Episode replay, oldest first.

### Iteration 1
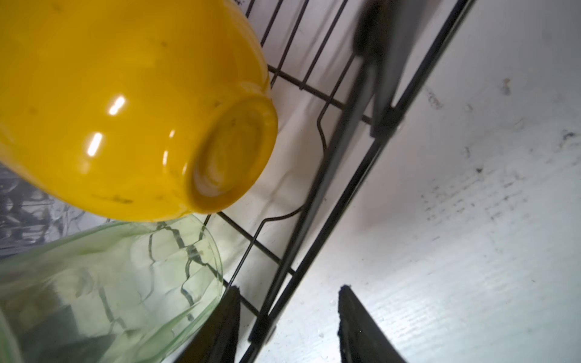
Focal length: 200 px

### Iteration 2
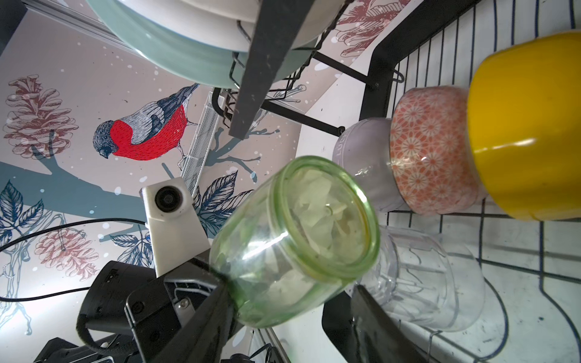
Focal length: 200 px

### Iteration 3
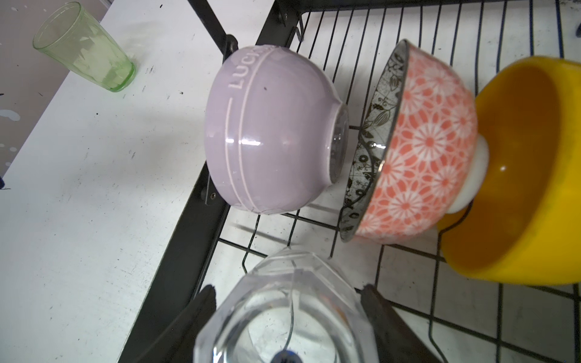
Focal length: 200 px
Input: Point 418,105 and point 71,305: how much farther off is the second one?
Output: ~158 millimetres
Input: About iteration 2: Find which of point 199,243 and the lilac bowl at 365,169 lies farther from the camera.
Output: The lilac bowl at 365,169
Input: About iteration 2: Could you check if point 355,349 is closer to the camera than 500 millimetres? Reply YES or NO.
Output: YES
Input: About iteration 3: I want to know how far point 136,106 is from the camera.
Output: ~326 millimetres
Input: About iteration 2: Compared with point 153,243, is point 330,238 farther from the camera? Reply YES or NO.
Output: NO
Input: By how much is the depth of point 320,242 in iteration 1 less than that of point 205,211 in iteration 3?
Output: 31 millimetres
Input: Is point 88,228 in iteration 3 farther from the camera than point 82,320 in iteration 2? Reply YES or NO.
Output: YES
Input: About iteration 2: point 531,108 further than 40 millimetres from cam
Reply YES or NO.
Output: YES
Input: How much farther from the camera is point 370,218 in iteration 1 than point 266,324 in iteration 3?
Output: 47 millimetres
